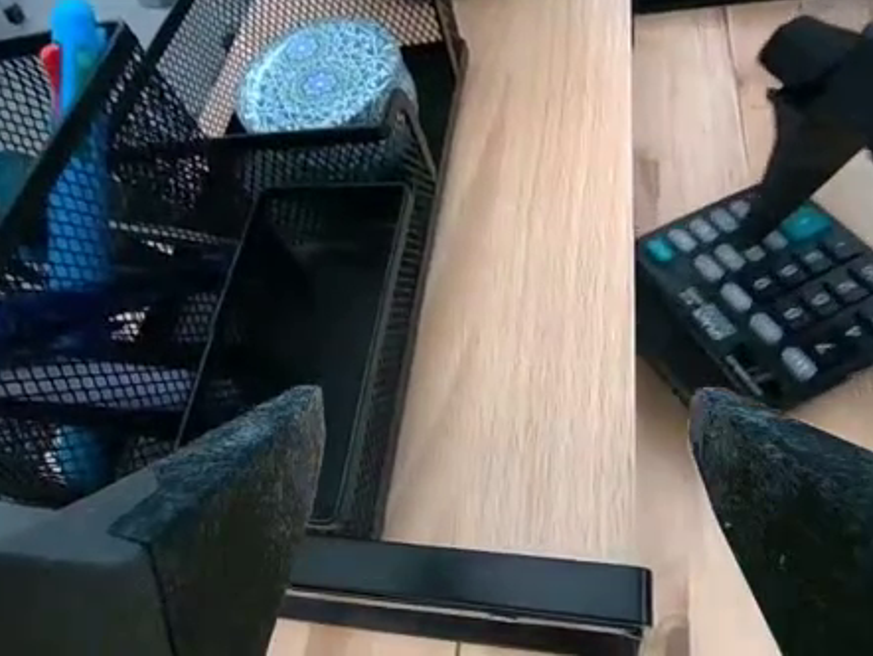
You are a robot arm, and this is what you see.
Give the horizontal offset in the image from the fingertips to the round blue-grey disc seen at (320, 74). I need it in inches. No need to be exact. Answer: 2 to the left
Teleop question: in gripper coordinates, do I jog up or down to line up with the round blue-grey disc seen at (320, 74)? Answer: up
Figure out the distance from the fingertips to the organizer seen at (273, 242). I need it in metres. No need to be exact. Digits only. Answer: 0.13
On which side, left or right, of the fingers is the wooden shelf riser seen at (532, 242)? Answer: right
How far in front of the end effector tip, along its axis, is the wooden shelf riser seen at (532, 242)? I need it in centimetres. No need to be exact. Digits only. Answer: 12
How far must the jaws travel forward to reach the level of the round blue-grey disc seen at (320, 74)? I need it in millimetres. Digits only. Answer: 140
